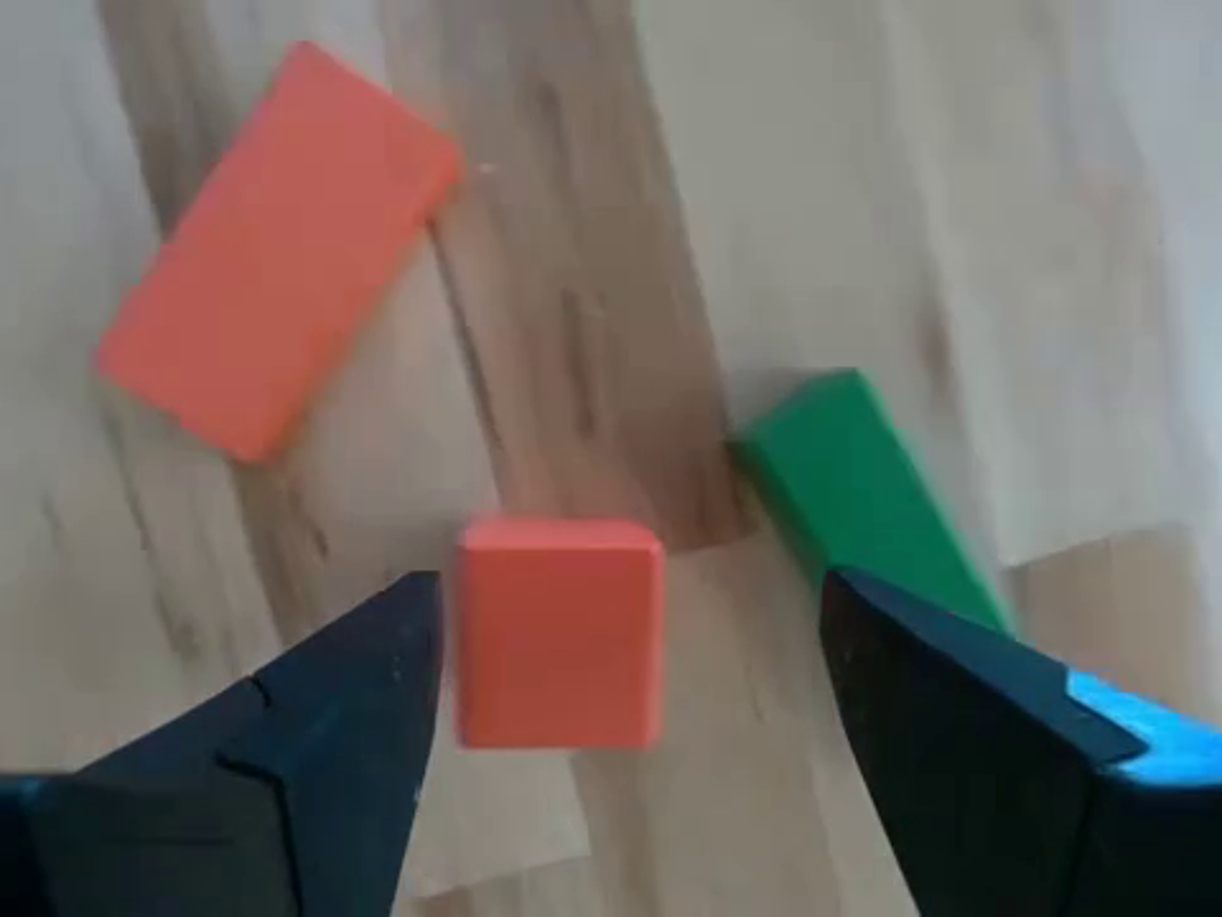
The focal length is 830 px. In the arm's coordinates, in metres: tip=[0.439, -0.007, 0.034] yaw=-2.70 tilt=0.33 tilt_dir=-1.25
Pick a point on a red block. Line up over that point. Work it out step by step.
Red block: pixel (556, 574)
Where the gripper would land: (632, 580)
Offset right in the picture ~ -0.012 m
Offset up in the picture ~ 0.001 m
Picture right, in the arm's axes = (cos(yaw), sin(yaw)) = (cos(-2.70), sin(-2.70)) = (-0.904, -0.427)
Picture up, in the arm's axes = (-sin(yaw), cos(yaw)) = (0.427, -0.904)
Move = offset right * picture right + offset up * picture up = -0.012 * (-0.904, -0.427) + 0.001 * (0.427, -0.904) = (0.011, 0.004) m
New position = tip + move = (0.439, -0.007) + (0.011, 0.004) = (0.450, -0.003) m
Distance to move = sqrt(0.011**2 + 0.004**2) = 0.012 m
Lined up before the move (within 0.02 m)? 0.012 < 0.02, so yes
